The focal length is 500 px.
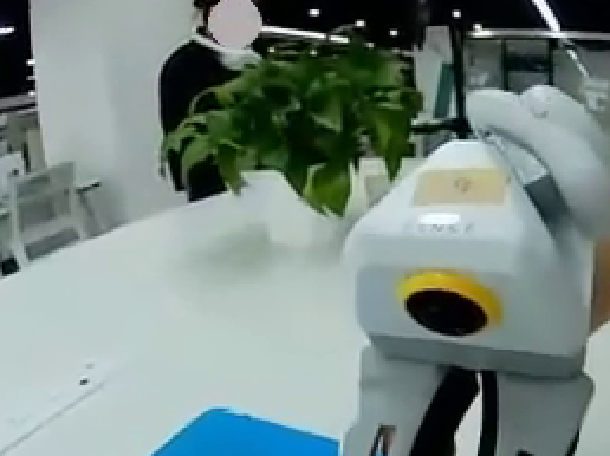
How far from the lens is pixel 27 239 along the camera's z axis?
8.115 ft

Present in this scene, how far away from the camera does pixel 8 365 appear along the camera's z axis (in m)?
0.485

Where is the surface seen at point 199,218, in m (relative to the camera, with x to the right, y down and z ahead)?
(-0.244, -0.028, 1.154)

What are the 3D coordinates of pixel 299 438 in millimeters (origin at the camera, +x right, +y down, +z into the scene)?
(-4, 108, 242)

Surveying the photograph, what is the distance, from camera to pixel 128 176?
303.2 centimetres

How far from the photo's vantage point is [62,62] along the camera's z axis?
314.0 centimetres

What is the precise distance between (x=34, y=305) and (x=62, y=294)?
52mm

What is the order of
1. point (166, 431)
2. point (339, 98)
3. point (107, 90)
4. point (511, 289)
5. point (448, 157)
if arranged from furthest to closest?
point (107, 90), point (339, 98), point (166, 431), point (448, 157), point (511, 289)

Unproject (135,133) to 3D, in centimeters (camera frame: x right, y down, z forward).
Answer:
(-108.0, -64.8, 307.0)

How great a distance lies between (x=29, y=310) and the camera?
0.665 m

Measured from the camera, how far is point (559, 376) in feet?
0.456

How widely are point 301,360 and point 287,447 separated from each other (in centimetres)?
18.2

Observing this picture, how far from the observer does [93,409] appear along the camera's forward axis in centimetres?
38.0

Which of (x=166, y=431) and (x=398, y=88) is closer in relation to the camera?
(x=166, y=431)

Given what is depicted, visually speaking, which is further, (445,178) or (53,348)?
(53,348)

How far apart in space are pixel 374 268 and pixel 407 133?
641 mm

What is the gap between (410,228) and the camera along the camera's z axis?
4.83 inches

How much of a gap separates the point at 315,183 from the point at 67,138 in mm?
3100

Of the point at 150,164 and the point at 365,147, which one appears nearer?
the point at 365,147

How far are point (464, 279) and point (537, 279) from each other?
0.063 feet

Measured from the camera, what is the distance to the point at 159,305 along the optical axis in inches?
23.86

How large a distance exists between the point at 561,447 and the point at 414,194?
9.0 cm

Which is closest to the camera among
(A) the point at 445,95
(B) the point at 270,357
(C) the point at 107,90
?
(B) the point at 270,357
